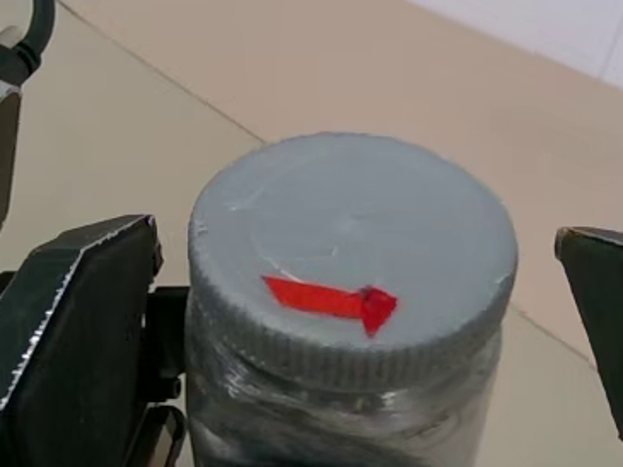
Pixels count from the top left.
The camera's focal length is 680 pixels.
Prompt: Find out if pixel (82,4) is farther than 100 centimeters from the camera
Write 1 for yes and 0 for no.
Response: 0

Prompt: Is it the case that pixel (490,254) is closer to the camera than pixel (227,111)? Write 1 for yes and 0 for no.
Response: 1

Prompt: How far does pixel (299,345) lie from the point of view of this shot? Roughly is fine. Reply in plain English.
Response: I'd estimate 8 centimeters.

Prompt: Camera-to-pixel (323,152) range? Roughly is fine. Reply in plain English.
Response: It's roughly 11 centimeters from the lens.

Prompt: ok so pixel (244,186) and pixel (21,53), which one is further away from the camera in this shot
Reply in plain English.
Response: It's pixel (21,53).

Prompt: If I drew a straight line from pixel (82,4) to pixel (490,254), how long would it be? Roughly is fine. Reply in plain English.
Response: approx 65 centimeters

